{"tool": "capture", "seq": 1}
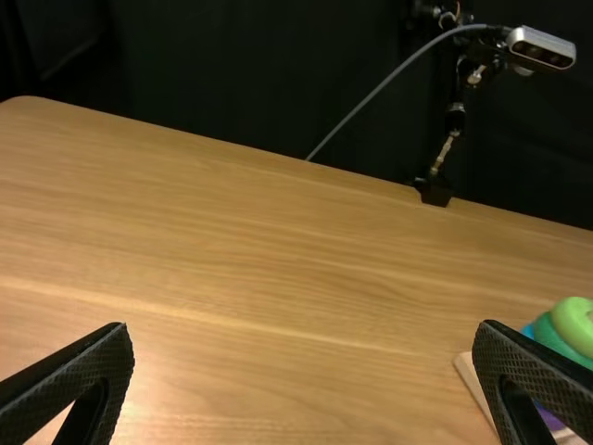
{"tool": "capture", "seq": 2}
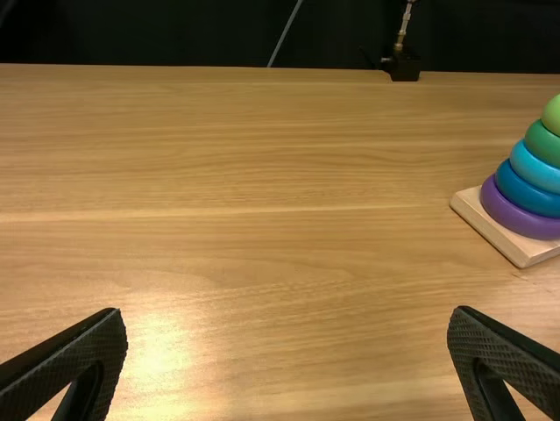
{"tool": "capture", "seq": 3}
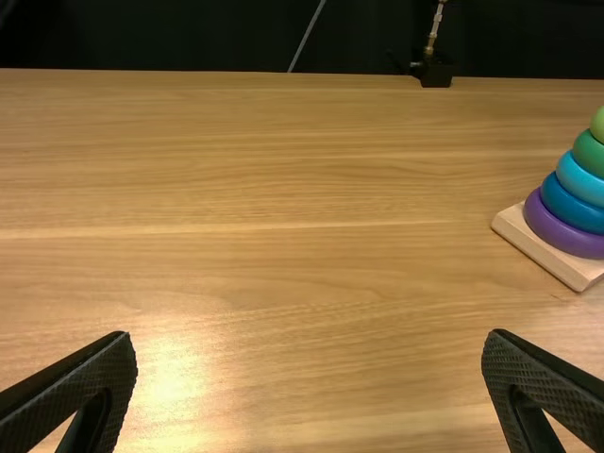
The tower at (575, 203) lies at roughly 26.1 cm from the camera.
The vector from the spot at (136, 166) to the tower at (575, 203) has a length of 37.9 cm.
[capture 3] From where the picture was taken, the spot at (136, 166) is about 36.9 cm away.
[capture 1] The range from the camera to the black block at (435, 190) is 60.1 cm.
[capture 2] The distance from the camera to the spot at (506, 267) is 27.7 cm.
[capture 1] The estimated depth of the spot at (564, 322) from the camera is 27.2 cm.
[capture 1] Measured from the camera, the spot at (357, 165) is 69.2 cm away.
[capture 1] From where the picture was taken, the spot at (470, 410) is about 31.9 cm away.
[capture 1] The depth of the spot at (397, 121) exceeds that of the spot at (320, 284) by 25.3 cm.
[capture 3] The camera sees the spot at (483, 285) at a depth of 27.8 cm.
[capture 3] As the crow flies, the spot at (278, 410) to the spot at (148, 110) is 39.9 cm.
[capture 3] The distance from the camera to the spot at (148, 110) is 45.9 cm.
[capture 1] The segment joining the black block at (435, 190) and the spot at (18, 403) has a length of 61.2 cm.
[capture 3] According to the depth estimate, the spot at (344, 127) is 45.2 cm from the camera.
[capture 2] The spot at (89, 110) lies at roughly 43.7 cm from the camera.
